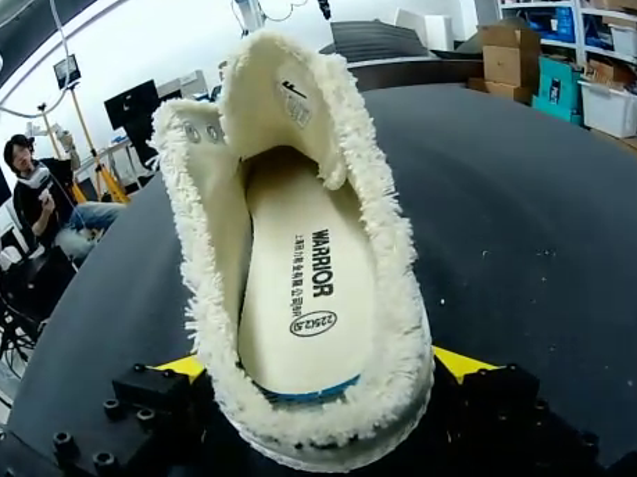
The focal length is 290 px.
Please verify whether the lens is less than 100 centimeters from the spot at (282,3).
no

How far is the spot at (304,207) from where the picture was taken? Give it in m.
Roughly 0.142 meters.

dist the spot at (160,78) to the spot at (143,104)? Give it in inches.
About 20.6 inches.

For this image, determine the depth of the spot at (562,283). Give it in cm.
The camera is 10.9 centimeters from the spot at (562,283).

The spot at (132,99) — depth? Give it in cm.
Roughly 210.7 centimeters from the viewpoint.

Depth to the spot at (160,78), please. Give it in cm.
The spot at (160,78) sits about 246.6 centimeters away.

